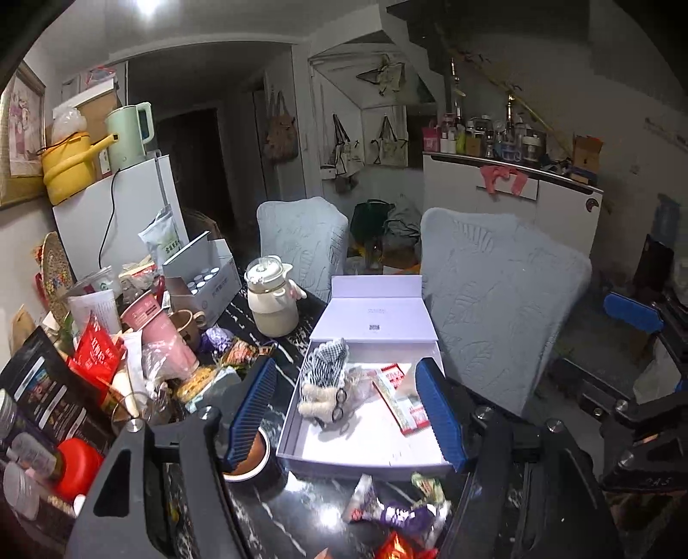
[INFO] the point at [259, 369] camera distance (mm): 102
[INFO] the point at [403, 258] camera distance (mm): 2075
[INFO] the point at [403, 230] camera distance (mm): 2006
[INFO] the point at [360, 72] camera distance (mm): 1706
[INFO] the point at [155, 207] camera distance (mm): 742
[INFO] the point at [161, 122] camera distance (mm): 2302
